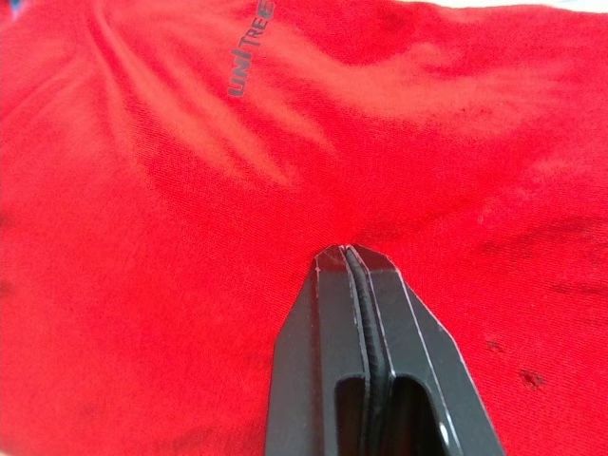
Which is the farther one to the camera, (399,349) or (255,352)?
(255,352)

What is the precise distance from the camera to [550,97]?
0.314ft

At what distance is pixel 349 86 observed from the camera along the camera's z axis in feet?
0.351

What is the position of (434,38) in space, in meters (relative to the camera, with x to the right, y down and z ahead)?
(0.039, -0.056, 0.110)

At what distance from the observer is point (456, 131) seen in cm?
9.6

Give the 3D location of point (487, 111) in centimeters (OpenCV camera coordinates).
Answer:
(4.8, -3.0, 9.6)

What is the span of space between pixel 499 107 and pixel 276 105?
60 millimetres

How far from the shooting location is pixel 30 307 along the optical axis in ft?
0.350

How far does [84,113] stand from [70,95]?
0.039ft

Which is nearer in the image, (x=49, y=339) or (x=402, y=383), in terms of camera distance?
(x=402, y=383)

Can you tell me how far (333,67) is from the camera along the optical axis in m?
0.111

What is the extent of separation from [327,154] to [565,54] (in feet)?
0.228

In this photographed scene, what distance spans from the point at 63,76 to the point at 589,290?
0.172 m

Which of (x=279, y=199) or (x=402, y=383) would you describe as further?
(x=279, y=199)

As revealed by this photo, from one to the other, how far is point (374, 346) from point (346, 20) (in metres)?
0.102

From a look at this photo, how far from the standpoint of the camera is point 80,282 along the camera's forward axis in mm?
104

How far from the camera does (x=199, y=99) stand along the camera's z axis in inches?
4.50

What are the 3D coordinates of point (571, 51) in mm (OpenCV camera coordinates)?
(72, -47, 99)

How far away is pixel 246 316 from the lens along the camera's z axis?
9.7 centimetres

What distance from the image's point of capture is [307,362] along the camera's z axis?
0.198 ft

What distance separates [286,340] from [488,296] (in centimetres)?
5.5
